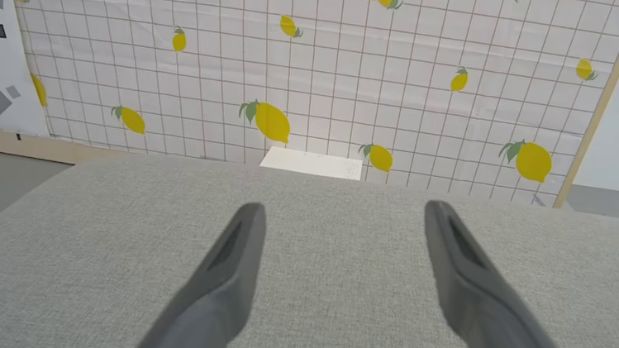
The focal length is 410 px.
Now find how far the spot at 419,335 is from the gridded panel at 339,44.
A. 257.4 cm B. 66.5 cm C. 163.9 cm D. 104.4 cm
B. 66.5 cm
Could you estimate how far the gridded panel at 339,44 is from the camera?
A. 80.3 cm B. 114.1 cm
A. 80.3 cm
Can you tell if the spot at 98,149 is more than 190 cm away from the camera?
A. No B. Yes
A. No
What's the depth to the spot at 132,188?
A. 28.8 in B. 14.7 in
B. 14.7 in
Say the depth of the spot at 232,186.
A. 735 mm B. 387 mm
B. 387 mm
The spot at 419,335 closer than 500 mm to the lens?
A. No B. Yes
B. Yes
